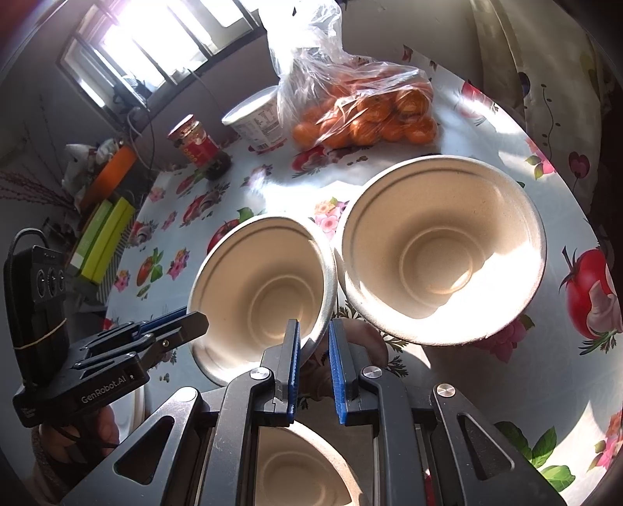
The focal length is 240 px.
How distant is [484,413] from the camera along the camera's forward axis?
0.318 ft

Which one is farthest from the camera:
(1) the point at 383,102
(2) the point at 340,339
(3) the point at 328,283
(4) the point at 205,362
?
(1) the point at 383,102

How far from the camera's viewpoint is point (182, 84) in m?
0.438

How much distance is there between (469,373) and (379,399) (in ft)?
0.315

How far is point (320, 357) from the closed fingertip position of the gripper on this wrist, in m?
0.052

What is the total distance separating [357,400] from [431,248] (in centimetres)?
13.3

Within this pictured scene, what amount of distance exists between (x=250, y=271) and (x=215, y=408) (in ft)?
0.478

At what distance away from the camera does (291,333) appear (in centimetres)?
10.6

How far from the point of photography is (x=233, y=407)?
6.0 cm

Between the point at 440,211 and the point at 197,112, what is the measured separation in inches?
25.95

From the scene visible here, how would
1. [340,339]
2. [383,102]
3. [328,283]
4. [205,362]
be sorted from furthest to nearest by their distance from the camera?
[383,102], [205,362], [328,283], [340,339]

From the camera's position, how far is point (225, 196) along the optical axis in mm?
364

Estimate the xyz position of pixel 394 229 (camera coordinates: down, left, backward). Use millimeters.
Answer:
(-26, -63, -171)

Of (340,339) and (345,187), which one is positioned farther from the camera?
(345,187)

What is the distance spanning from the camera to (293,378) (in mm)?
78

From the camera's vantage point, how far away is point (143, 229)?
490 millimetres

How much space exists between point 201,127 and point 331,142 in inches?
10.28

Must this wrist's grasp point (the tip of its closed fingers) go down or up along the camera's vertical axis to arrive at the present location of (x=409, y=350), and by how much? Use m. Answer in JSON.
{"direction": "down", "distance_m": 0.021}

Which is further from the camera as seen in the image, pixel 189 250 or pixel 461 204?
pixel 189 250

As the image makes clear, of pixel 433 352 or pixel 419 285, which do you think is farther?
pixel 419 285

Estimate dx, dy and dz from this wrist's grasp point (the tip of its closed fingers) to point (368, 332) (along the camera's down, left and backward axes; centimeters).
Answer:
(1.2, -4.0, -3.3)

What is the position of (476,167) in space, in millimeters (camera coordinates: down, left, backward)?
(-66, -112, -124)

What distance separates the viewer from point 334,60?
0.214 meters

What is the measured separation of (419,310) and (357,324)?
0.047 meters

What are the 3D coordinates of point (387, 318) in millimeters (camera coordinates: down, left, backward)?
(27, -38, -114)

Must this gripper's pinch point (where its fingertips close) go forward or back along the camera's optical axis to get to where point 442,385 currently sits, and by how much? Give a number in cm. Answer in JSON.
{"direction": "back", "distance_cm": 6.3}

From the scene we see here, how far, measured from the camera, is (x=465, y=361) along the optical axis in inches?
4.75
